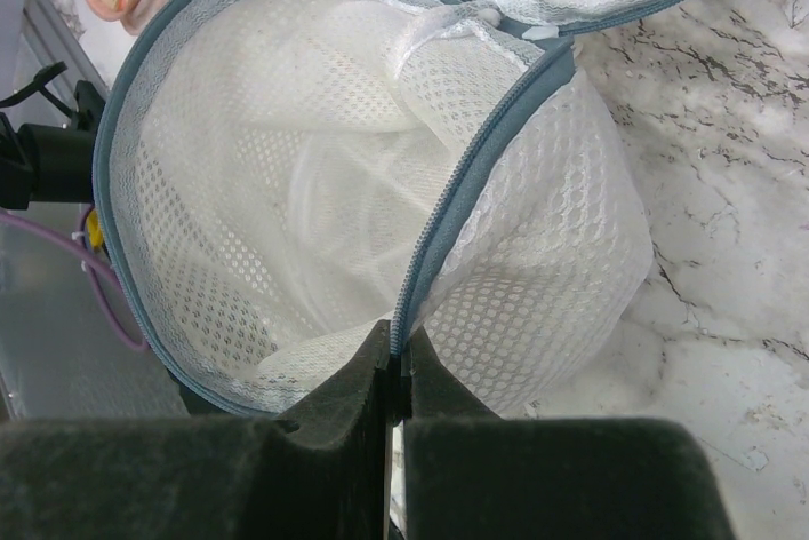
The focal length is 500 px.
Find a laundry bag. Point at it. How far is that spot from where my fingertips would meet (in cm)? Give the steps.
Where the fingertips would meet: at (399, 330), depth: about 14.9 cm
Laundry bag: at (362, 171), depth: about 21.6 cm
Ahead = object depth - fingertip depth = 21.6 - 14.9 = 6.7 cm
Right of the fingertips: about -1.9 cm
Down from the fingertips: about -6.1 cm
Total distance = sqrt(ahead^2 + right^2 + down^2) = sqrt(6.7^2 + (-1.9)^2 + (-6.1)^2) = 9.3 cm
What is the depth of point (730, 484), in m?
0.166
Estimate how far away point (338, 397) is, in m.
0.088
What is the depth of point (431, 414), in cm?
7.9
